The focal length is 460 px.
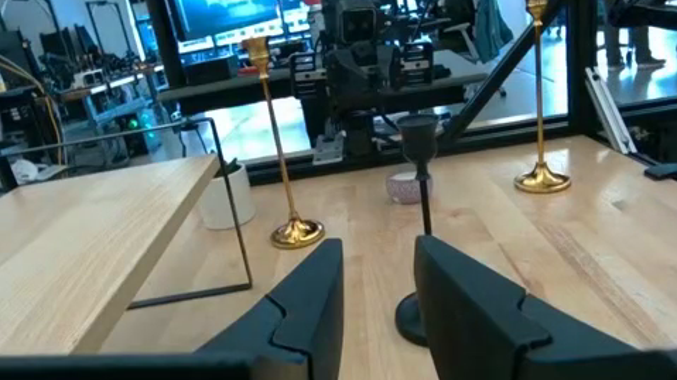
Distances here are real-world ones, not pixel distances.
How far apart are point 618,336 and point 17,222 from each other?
1.444 feet

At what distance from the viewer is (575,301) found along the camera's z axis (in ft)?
1.223

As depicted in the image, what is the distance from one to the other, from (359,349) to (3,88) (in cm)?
456.2

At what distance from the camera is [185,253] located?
0.575 meters

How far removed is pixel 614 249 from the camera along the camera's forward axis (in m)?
0.431

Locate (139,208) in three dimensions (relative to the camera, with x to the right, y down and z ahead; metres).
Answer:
(-0.138, 0.013, 0.313)

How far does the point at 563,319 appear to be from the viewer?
66mm

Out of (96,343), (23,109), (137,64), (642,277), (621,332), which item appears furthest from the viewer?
(137,64)

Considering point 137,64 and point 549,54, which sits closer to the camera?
point 549,54

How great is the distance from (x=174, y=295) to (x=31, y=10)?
4952 mm

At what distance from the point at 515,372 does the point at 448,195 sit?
56.2 centimetres

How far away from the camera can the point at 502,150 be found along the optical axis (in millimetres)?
732

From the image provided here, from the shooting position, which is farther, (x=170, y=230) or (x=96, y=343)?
(x=170, y=230)

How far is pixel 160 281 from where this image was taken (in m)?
0.519

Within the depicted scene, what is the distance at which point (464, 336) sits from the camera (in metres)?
0.077

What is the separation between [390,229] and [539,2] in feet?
1.027

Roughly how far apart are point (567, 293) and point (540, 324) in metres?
0.363

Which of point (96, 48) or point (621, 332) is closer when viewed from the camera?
point (621, 332)

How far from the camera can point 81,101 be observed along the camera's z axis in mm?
4338

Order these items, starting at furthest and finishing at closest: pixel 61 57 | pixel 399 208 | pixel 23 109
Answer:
pixel 61 57, pixel 23 109, pixel 399 208

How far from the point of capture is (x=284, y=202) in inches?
26.79

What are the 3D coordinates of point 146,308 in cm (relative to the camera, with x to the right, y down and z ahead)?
(-19.7, 12.2, 46.9)

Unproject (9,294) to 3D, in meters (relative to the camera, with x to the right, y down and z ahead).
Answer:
(-0.163, 0.052, 0.223)
